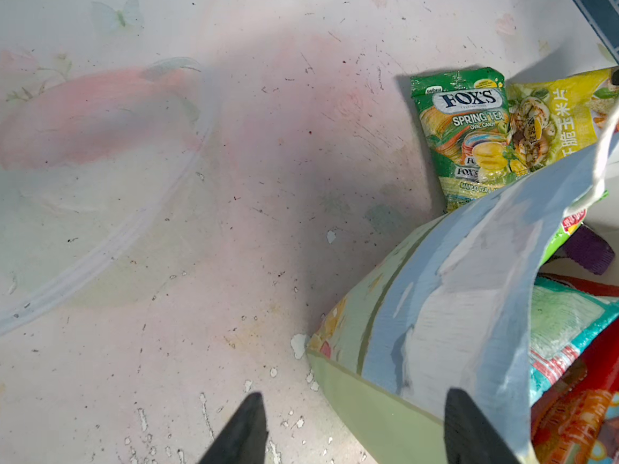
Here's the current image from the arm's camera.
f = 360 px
How far is the green packet at x=462, y=98 beyond where the jaws currently end, along the gripper axis?
Around 355mm forward.
Which way is the green packet at x=462, y=98, left or right of the gripper jaws?
My answer: right.
